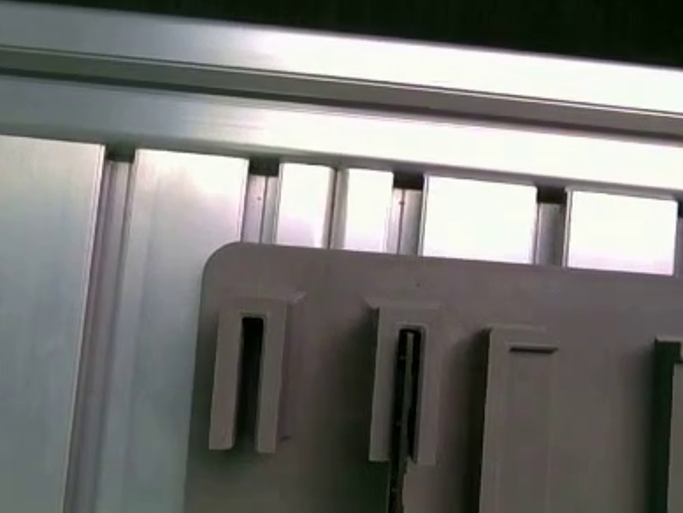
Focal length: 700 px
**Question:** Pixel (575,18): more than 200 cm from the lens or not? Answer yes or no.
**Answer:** No

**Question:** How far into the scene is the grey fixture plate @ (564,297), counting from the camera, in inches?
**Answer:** The grey fixture plate @ (564,297) sits about 7.2 in away.

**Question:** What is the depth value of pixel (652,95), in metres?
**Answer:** Its depth is about 0.196 m.

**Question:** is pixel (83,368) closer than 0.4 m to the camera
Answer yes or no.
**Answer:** Yes

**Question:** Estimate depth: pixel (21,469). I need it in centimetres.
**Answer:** Close to 18.0 cm.

